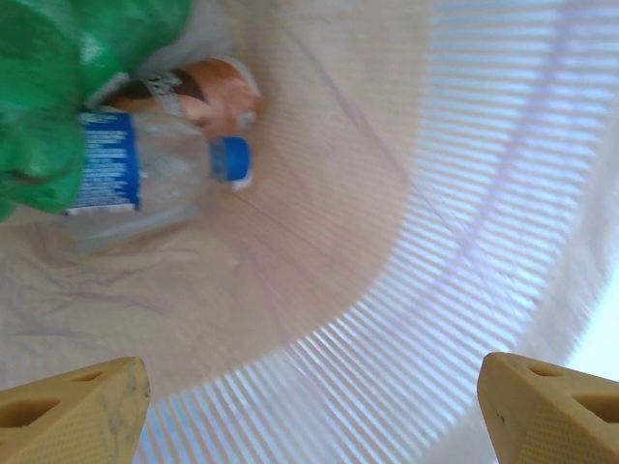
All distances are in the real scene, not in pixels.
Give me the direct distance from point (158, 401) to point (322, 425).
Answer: 7.9 cm
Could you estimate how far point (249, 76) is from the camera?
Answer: 28.9 cm
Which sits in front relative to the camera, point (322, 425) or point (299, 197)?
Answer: Point (322, 425)
